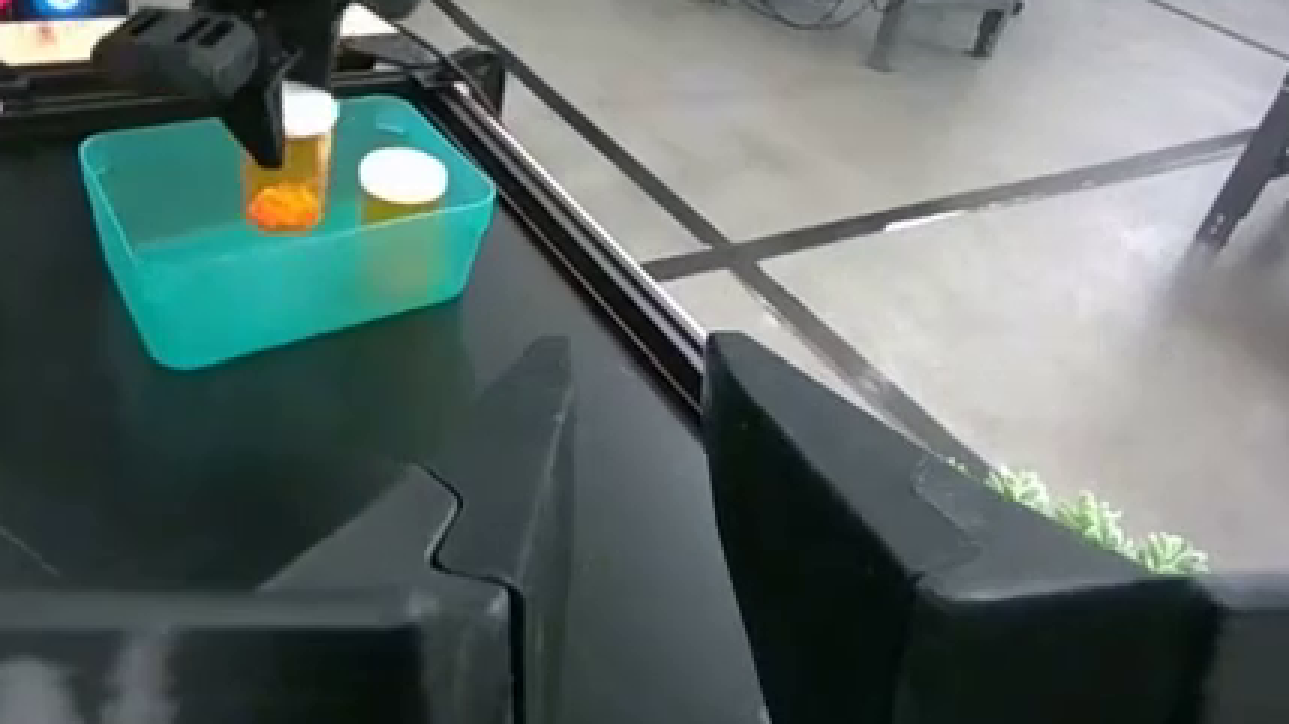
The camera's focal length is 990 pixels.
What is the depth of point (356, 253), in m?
0.47
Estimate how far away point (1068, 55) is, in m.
3.63
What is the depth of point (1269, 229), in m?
2.67
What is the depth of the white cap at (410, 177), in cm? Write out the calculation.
Actual size ≈ 4.5 cm
Opposite edges: (359, 177), (446, 177)
Size in pixels = 446 - 359 = 87 px
Distance = focal length × actual size / size in pixels = 990 × 4.5 / 87 = 51.2 cm
